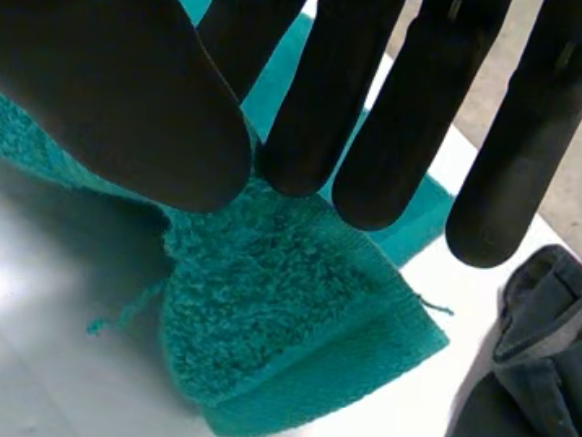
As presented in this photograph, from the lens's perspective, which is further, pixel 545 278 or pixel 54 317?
pixel 545 278

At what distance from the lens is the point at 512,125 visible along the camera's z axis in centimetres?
12.1

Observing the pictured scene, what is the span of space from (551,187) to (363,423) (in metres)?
0.449

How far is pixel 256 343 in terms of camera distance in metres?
0.169

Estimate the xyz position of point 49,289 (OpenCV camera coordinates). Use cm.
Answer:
(-7.3, 2.2, 19.4)

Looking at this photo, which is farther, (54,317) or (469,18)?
(54,317)

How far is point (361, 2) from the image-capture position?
129mm

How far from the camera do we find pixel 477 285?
39.8 cm

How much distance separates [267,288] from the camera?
0.162 meters

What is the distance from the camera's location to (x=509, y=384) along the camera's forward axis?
0.242 meters

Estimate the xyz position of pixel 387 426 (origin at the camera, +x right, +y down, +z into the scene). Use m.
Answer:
(0.038, 0.082, 0.249)

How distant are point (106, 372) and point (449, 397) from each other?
0.554 feet

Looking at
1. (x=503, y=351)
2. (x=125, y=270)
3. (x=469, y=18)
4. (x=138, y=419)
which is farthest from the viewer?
(x=503, y=351)

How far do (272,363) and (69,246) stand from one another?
3.35 inches

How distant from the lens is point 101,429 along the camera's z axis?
17.2 cm

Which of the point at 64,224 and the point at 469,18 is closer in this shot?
the point at 469,18

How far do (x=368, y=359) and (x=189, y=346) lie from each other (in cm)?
4.9

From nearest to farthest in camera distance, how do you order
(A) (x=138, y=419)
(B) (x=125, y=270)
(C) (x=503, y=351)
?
(A) (x=138, y=419)
(B) (x=125, y=270)
(C) (x=503, y=351)

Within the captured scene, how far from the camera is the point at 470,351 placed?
334mm

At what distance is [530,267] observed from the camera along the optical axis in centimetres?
37.1

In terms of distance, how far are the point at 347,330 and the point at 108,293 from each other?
3.41 inches

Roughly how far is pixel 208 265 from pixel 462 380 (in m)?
0.190

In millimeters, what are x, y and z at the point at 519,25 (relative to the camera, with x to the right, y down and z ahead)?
(212, -179, 601)
